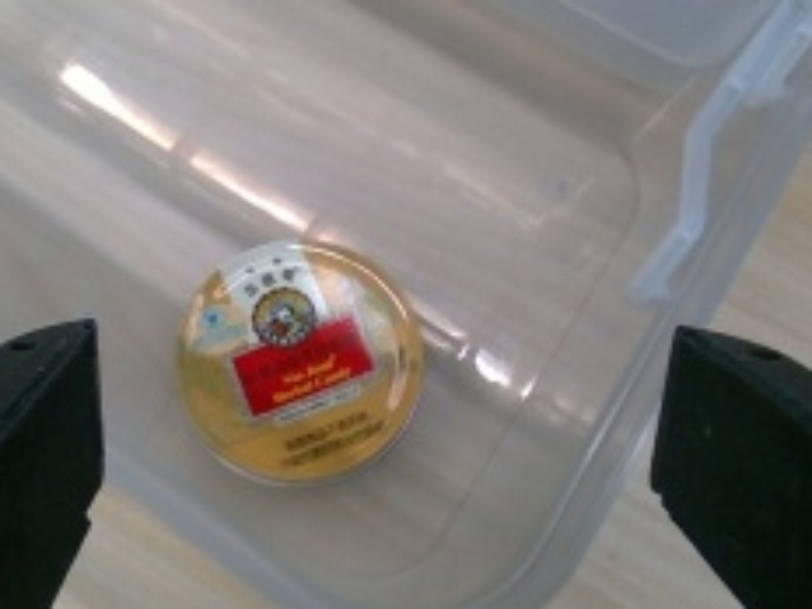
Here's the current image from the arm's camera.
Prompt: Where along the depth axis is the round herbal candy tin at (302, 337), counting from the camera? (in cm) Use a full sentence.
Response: In this image, the depth of the round herbal candy tin at (302, 337) is roughly 21.7 cm.

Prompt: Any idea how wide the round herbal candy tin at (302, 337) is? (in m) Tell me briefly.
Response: The round herbal candy tin at (302, 337) measures 0.069 m across.

